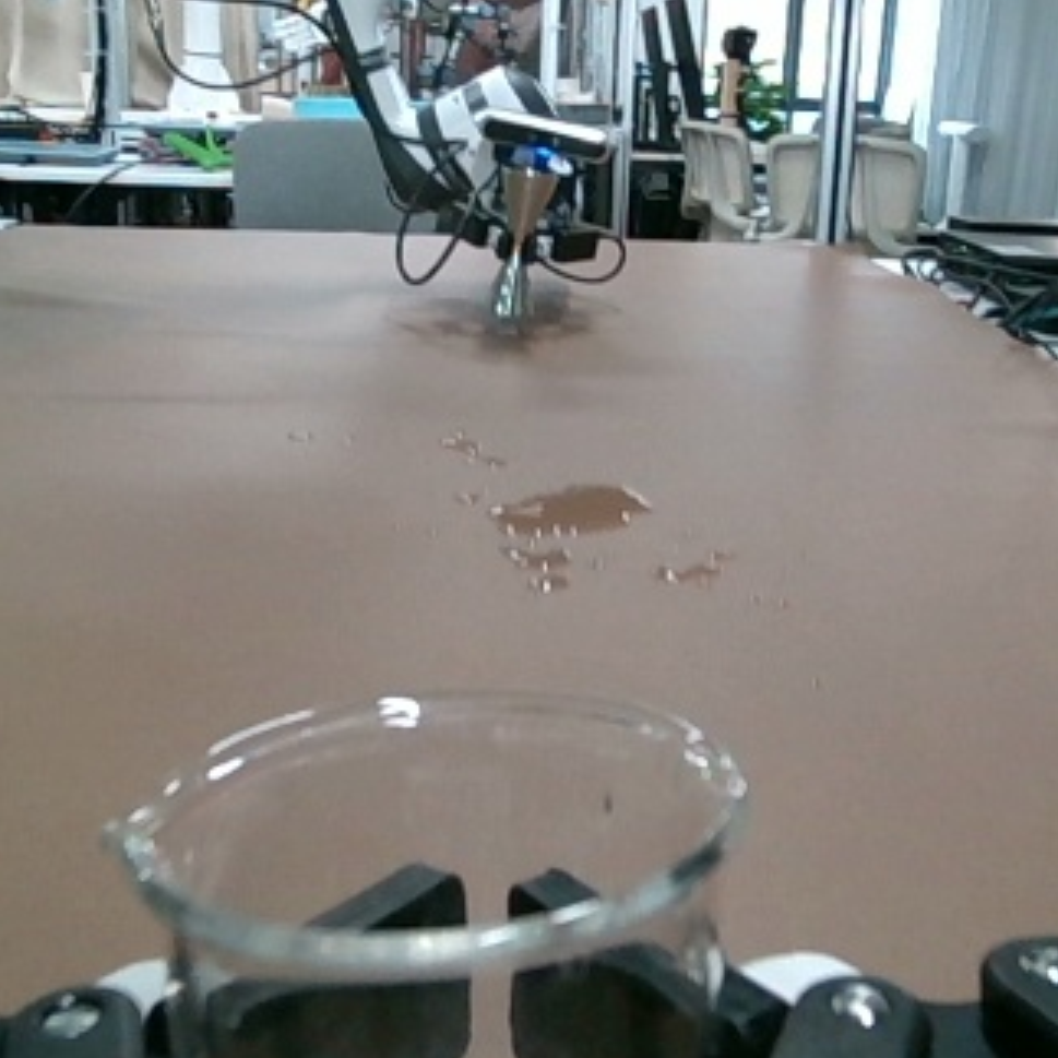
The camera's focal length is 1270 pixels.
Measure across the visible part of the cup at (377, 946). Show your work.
Physical size ≈ 4.6 cm
Endpoints: (171, 946), (718, 946)
Size in the image = 718 - 171 = 547 px
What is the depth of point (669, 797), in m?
0.137
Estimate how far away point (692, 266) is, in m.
1.521
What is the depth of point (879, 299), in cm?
134.7
